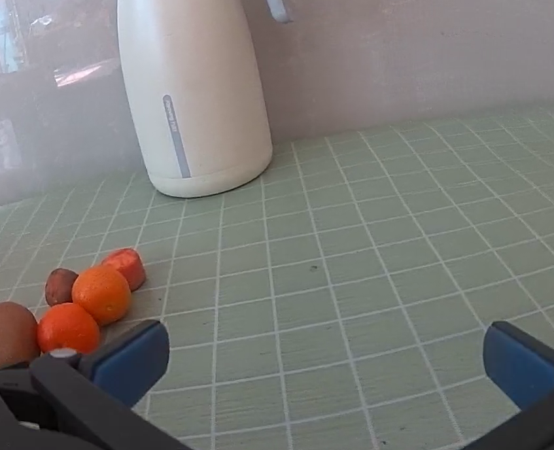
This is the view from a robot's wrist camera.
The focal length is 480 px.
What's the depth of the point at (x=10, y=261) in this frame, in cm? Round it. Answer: Approximately 41 centimetres.
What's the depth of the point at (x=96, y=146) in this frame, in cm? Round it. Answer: Approximately 56 centimetres.
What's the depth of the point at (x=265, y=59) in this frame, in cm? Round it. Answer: Approximately 52 centimetres.
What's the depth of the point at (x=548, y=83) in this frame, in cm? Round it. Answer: Approximately 53 centimetres.
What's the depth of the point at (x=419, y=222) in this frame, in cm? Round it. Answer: Approximately 35 centimetres.
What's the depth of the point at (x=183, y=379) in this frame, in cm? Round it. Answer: Approximately 26 centimetres.
